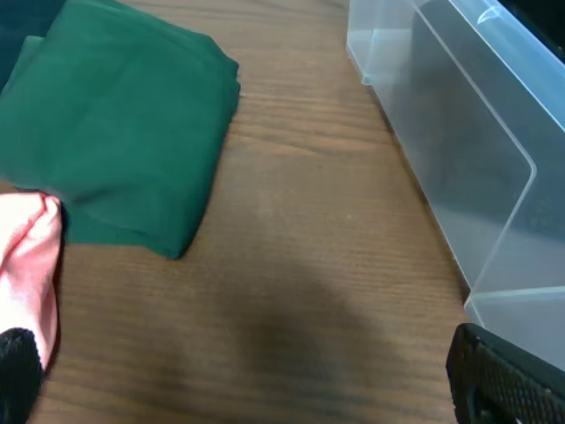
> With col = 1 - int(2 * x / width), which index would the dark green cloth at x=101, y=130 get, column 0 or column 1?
column 1
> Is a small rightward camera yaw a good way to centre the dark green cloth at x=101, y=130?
no
